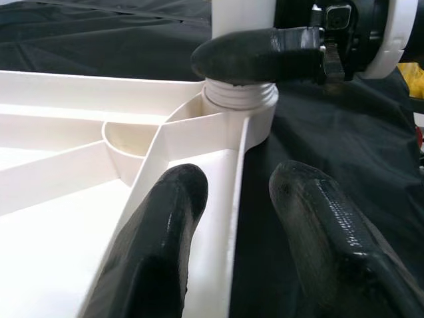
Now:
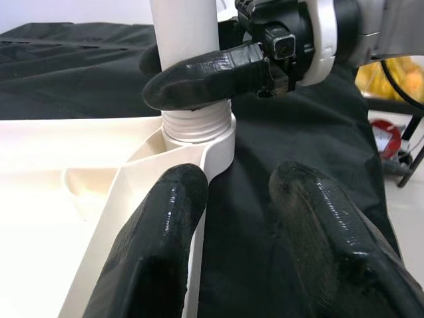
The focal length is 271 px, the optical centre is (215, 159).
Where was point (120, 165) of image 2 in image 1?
[161, 124]
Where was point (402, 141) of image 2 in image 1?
[423, 143]
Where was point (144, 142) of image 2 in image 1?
[185, 104]
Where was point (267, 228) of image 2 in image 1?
hidden
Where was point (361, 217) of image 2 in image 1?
on the gripper
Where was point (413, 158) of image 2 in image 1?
out of view
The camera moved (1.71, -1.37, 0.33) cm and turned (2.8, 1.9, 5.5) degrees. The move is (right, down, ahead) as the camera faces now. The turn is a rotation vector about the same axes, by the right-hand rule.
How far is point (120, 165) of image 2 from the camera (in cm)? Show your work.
Match in image 1: (161, 124)
Lens distortion: small
Without the rotation = (161, 124) rotated by (-2.8, -1.9, -5.5) degrees = (149, 143)
Shift in x = 149 - 120 = 29 px
Pixels from centre = 149 - 215 = -66 px
Depth = (focal length × move right - pixels from centre × move ahead) / shift = (271 × 1.71 - (-66) × 0.33) / 29 = (463.41 - (-21.78)) / 29 = 485.19 / 29 = 16.7 cm
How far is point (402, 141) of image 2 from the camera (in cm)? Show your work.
Match in image 1: (423, 143)
Lens distortion: small
Without the rotation = (423, 143) rotated by (-2.8, -1.9, -5.5) degrees = (407, 138)
Shift in x = 407 - 402 = 5 px, too small to triangulate
Depth ≈ 92.4 cm
